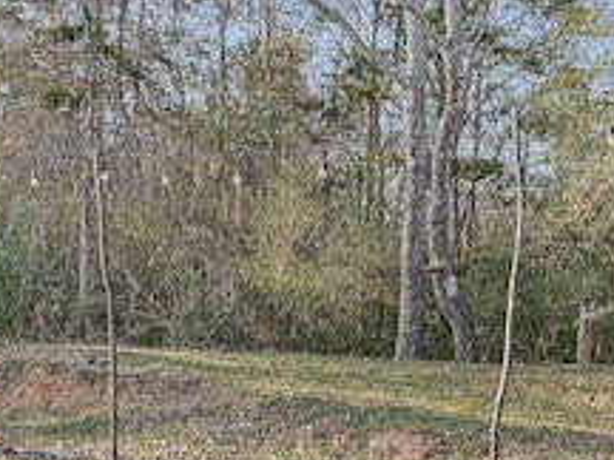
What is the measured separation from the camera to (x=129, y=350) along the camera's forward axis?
32.7ft

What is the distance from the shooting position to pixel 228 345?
11.9m

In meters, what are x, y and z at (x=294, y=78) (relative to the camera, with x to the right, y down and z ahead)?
(-0.18, -2.02, 14.36)

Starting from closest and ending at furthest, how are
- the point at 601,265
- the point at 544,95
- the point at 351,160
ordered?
the point at 544,95, the point at 601,265, the point at 351,160

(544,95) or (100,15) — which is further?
(100,15)

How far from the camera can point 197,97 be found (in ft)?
46.2

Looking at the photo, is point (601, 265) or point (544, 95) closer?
point (544, 95)

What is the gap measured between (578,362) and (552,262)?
1.41 m

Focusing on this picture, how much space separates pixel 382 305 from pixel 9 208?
14.8ft

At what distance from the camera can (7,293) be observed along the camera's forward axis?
11513 millimetres

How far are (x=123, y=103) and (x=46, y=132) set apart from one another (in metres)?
1.06

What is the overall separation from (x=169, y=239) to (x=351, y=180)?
113 inches

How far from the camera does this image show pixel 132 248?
12.3m

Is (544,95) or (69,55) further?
(69,55)

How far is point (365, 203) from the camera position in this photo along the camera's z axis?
13382mm

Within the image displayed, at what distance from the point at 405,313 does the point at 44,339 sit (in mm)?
3899

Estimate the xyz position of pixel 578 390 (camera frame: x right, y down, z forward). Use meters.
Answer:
(2.23, 1.33, 8.60)

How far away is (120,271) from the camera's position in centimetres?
1206

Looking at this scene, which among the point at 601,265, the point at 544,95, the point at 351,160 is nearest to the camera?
the point at 544,95

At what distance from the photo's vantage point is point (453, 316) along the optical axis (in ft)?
37.4

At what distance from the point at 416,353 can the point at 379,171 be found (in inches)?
144

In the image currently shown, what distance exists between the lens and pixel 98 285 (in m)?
11.8

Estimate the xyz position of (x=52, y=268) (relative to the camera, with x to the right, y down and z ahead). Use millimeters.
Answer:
(-2853, 436, 11671)
